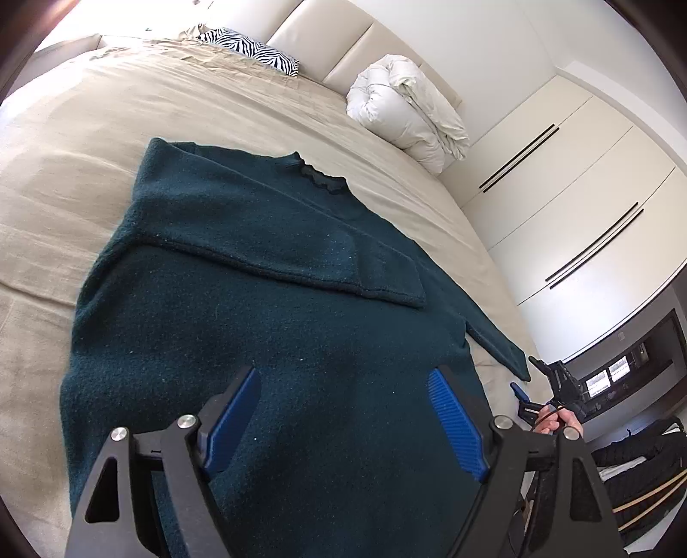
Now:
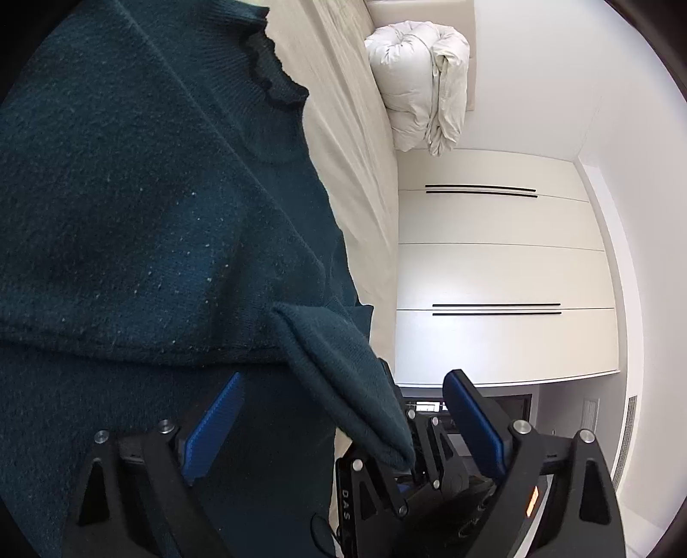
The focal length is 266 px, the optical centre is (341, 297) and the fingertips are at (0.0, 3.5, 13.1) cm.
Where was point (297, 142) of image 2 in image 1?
[357, 204]
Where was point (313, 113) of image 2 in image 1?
[354, 186]
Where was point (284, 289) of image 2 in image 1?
[389, 266]
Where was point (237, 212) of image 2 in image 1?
[348, 238]
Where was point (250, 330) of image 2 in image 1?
[379, 282]
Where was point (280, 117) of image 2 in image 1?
[341, 197]
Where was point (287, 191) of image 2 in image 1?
[367, 228]
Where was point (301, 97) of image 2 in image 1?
[343, 183]
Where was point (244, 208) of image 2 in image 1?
[350, 236]
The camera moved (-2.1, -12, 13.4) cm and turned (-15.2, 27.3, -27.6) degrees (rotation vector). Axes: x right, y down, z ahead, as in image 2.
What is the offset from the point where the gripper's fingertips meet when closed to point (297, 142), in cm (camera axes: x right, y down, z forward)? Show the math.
Match in image 1: (357, 204)
Lens distortion: too large to triangulate
Depth: about 19.7 cm
Right of the camera: about -3.8 cm
Down from the camera: about -13.2 cm
From the fingertips = (right, down, depth) - fingertips = (-3.8, -13.2, 19.7) - (0.0, 3.5, 13.1) = (-3.8, -16.7, 6.6) cm
Is that point where the fingertips would close? no
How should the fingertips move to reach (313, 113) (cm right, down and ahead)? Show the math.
Match in image 1: (354, 186)
Lens distortion: too large to triangulate
Depth: about 24.1 cm
Right of the camera: about -3.1 cm
Down from the camera: about -20.3 cm
From the fingertips = (right, down, depth) - fingertips = (-3.1, -20.3, 24.1) - (0.0, 3.5, 13.1) = (-3.1, -23.8, 11.0) cm
Is that point where the fingertips would close? no
